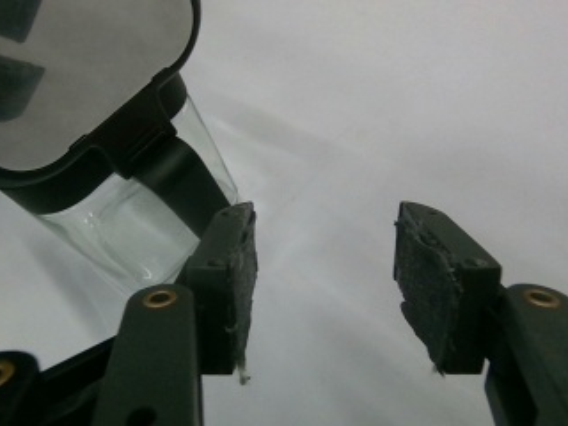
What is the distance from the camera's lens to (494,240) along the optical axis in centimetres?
15.7

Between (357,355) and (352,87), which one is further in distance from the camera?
(352,87)

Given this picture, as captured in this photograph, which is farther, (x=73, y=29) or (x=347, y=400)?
(x=347, y=400)

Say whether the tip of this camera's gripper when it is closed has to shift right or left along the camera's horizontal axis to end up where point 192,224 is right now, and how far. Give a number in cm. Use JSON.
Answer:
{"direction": "left", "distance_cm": 4.1}

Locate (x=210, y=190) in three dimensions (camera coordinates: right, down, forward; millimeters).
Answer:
(-23, -7, 123)

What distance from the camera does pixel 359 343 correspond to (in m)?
0.146

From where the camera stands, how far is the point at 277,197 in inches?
7.74

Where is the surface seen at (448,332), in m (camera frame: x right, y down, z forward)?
(0.032, 0.023, 0.074)

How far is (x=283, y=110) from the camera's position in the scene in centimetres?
23.6

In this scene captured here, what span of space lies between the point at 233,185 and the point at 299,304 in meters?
0.078

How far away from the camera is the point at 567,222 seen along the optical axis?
154 millimetres

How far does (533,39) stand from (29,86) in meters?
0.258

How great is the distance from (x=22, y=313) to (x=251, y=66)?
0.202m

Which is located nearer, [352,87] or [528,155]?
[528,155]

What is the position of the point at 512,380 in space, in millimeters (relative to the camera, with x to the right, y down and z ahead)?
(38, 28, 63)

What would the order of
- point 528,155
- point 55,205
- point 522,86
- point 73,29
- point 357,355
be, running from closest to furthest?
point 73,29
point 55,205
point 357,355
point 528,155
point 522,86

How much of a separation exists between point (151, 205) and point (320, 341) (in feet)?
0.396

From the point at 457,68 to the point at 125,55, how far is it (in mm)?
195

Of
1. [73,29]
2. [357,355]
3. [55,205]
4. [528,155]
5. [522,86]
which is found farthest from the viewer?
[522,86]

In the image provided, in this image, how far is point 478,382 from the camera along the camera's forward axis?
12.9 centimetres

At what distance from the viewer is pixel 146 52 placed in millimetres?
103

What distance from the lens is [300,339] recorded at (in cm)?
15.2

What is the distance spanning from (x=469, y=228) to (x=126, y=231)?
168 mm

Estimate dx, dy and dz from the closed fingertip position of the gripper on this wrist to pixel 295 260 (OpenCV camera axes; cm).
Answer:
(-0.7, 1.5, 6.1)

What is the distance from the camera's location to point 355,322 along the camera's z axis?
0.494 ft

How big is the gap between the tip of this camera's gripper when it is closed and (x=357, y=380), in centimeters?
6.2

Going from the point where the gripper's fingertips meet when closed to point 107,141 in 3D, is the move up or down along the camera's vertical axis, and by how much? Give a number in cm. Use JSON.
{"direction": "up", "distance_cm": 2.6}
